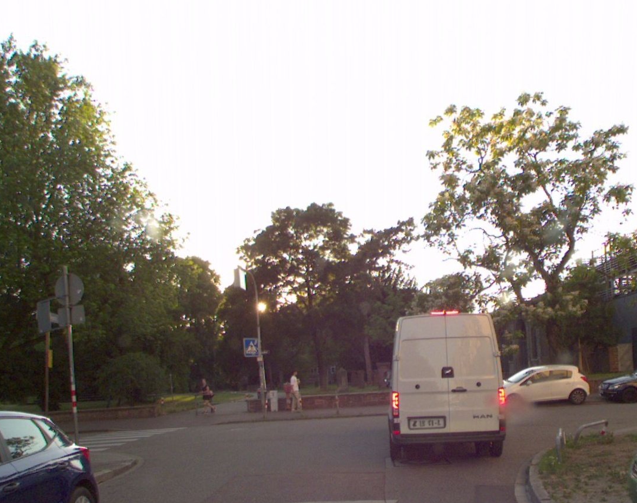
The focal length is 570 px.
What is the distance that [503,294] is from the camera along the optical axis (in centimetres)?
2334

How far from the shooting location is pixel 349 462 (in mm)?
9730

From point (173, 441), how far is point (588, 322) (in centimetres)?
2858

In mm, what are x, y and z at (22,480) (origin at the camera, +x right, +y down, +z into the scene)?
(-2429, 1860, 4667)

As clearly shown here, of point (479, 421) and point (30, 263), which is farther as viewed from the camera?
point (30, 263)

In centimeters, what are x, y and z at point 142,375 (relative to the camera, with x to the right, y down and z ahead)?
(-849, 598, 2803)

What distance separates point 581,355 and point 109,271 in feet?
89.4

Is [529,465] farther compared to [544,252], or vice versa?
[544,252]

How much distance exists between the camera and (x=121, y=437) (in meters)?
19.5

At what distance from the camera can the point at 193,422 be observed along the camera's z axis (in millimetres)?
24033

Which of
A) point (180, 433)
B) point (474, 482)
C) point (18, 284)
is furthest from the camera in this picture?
point (18, 284)

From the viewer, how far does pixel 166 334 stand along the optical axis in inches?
1485

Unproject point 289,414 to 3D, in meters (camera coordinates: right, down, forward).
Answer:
(-1.26, 6.77, 23.56)

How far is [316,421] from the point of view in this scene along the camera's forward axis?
2034cm

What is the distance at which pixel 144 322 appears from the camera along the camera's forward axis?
32.7m

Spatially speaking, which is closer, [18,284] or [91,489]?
[91,489]

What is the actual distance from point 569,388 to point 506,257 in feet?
20.2

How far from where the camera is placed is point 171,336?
38561 millimetres

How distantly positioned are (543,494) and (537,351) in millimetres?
36240

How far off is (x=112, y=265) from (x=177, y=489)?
23.0m

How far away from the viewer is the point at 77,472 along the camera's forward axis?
5541mm

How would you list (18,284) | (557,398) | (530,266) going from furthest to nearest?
(18,284) > (530,266) > (557,398)

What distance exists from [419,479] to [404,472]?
0.64m
